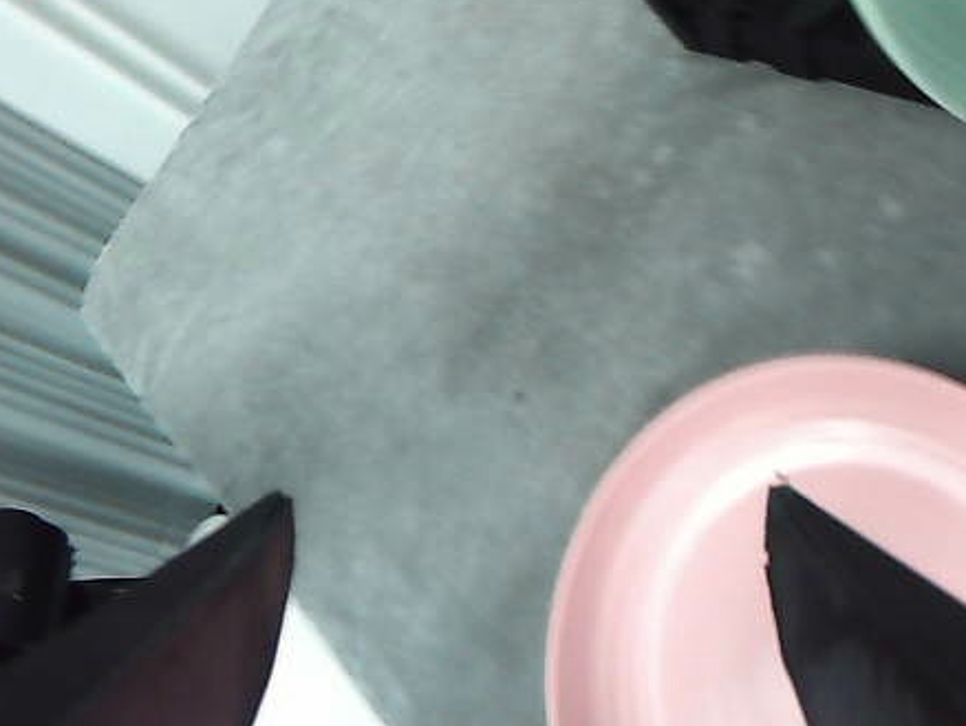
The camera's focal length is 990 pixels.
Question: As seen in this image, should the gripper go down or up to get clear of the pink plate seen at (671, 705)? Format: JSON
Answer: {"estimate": "up"}

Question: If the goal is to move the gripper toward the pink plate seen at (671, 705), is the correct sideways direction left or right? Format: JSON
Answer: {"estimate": "right"}

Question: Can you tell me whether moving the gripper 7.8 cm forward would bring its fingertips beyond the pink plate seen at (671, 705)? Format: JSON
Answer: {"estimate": false}

